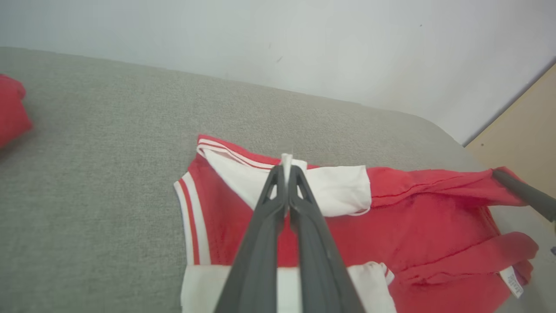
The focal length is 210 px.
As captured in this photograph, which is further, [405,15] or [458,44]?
[458,44]

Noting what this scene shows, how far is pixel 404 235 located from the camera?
0.684 feet

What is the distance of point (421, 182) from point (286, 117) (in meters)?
0.19

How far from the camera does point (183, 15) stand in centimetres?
40.8

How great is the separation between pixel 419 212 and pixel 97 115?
0.35 metres

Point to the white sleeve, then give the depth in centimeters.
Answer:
(330, 187), 17.0 centimeters

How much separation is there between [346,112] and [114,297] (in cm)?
39.9

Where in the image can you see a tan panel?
(521, 134)

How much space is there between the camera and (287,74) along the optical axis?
56.7 centimetres

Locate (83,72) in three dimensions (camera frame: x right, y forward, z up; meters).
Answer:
(-0.229, 0.242, 0.093)

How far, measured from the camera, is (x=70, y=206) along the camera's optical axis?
0.429 feet

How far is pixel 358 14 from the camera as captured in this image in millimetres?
511

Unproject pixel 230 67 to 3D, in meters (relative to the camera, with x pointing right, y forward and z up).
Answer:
(-0.109, 0.508, 0.201)

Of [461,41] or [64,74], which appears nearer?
[64,74]

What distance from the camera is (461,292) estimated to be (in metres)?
0.18

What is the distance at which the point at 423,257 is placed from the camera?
0.658 feet

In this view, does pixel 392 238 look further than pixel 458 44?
No

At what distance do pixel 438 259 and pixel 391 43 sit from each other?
59.6cm

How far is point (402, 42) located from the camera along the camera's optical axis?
603 millimetres
